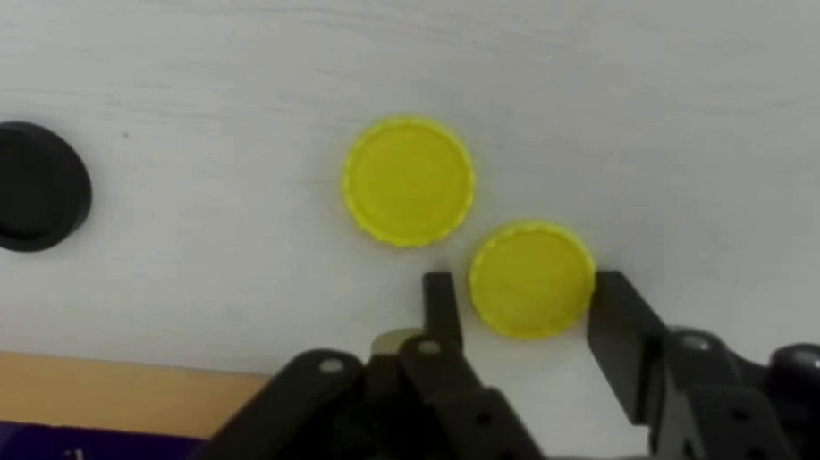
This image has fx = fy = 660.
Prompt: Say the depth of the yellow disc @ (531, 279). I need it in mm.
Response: Around 162 mm.

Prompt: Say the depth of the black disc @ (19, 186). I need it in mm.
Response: Around 159 mm.

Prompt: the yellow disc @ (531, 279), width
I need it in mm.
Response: 31 mm or so.

